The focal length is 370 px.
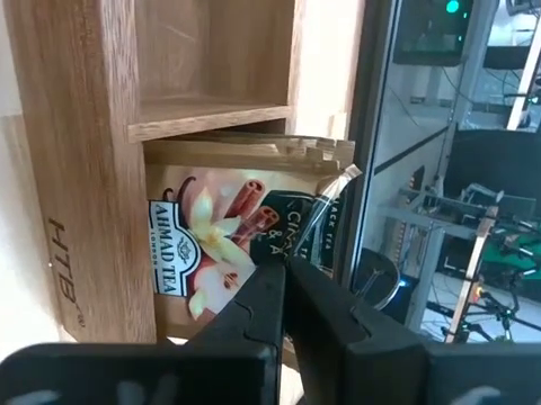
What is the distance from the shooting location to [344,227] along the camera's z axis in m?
0.344

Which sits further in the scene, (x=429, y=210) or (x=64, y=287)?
(x=429, y=210)

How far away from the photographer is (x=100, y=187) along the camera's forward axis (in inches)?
3.60

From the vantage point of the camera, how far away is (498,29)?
251.5 cm

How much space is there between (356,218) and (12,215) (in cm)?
27.5

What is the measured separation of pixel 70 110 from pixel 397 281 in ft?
1.225

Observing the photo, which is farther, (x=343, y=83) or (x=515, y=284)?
(x=515, y=284)

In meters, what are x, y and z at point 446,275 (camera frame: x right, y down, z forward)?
(1.568, 0.649, 3.345)

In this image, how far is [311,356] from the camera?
0.255ft

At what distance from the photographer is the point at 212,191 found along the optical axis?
112 mm

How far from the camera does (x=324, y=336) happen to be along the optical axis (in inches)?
2.73

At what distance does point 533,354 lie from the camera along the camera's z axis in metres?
0.037

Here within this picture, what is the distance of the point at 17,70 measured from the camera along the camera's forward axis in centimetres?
10.2

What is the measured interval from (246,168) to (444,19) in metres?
2.780

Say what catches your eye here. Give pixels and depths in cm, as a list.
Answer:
- silvery strip (321, 219): 11.0 cm
- brown-printed sachet (214, 243): 11.5 cm

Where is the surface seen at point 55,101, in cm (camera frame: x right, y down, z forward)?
(-5.8, -2.7, 9.5)

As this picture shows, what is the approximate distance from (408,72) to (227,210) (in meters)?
3.097

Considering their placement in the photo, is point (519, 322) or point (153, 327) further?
point (519, 322)
